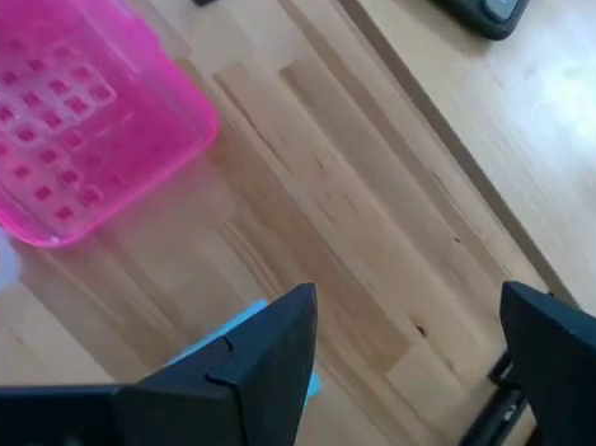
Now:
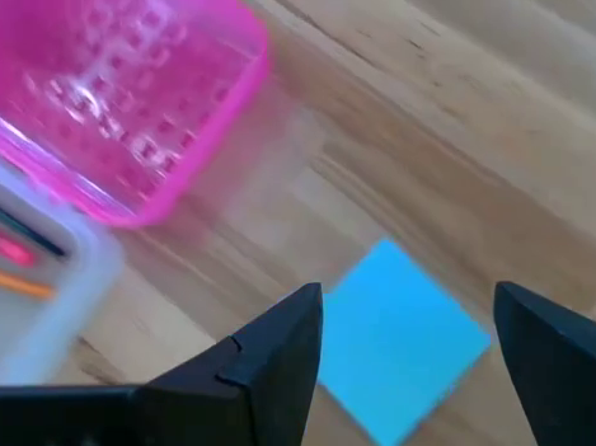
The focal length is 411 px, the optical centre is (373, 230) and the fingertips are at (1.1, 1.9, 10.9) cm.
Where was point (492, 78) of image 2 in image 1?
[362, 202]
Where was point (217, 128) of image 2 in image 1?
[154, 185]
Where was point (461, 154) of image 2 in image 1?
[331, 251]
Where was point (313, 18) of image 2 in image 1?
[251, 118]
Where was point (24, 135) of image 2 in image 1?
out of view
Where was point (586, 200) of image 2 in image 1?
[398, 300]
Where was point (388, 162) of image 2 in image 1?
[279, 243]
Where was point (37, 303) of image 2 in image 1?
out of view
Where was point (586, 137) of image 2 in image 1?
[408, 259]
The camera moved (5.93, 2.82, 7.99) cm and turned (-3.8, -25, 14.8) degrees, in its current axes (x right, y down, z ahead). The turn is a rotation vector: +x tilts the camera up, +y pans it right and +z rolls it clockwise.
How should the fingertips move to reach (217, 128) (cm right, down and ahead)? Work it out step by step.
Match in image 1: (154, 185)
Lens distortion: small
With the camera's turn undone = (154, 185) rotated by (3.8, 25, -14.8) degrees = (342, 194)
Shift in x = 342 - 217 = 125 px
Pixels from centre = 342 - 373 = -31 px
Depth = (focal length × move right - pixels from centre × move ahead) / shift = (411 × 5.93 - (-31) × 7.99) / 125 = (2437.23 - (-247.69)) / 125 = 2684.92 / 125 = 21.5 cm
Right of the camera = (x - centre x) × depth / focal length = (217 - 373) × 21.5 / 411 = -8.2 cm
Down from the camera = (y - centre y) × depth / focal length = (128 - 230) × 21.5 / 411 = -5.3 cm
From the fingertips = (right, down, depth) - fingertips = (-8.2, -5.3, 21.5) - (1.1, 1.9, 10.9) = (-9.3, -7.2, 10.6) cm
Would the fingertips close on that exact spot? no
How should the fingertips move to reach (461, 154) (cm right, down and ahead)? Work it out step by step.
Match in image 1: (331, 251)
Lens distortion: small
With the camera's turn undone = (331, 251) rotated by (3.8, 25, -14.8) degrees = (517, 210)
Shift in x = 517 - 461 = 56 px
Pixels from centre = 517 - 373 = 144 px
Depth = (focal length × move right - pixels from centre × move ahead) / shift = (411 × 5.93 - 144 × 7.99) / 56 = (2437.23 - 1150.56) / 56 = 1286.67 / 56 = 23.0 cm
Right of the camera = (x - centre x) × depth / focal length = (461 - 373) × 23.0 / 411 = 4.9 cm
Down from the camera = (y - centre y) × depth / focal length = (154 - 230) × 23.0 / 411 = -4.3 cm
From the fingertips = (right, down, depth) - fingertips = (4.9, -4.3, 23.0) - (1.1, 1.9, 10.9) = (3.8, -6.2, 12.1) cm
Would the fingertips close on that exact spot? no
